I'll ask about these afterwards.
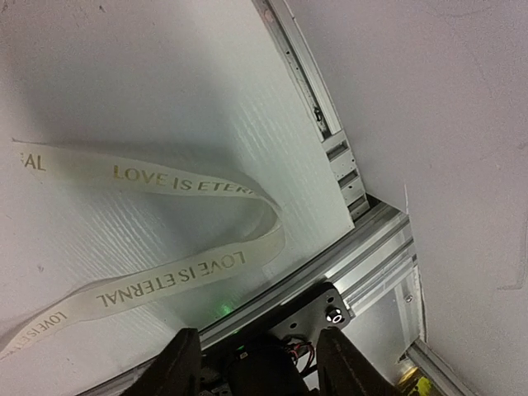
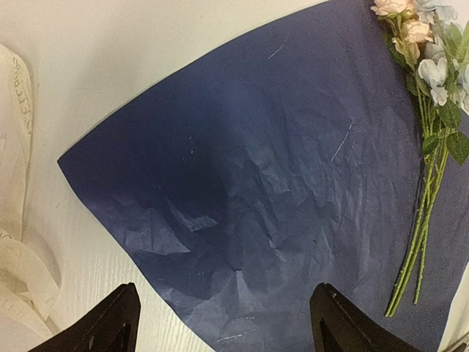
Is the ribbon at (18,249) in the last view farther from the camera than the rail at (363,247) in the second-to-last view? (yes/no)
no
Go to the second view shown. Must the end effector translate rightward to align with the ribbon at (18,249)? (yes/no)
no
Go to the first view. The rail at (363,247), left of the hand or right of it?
right
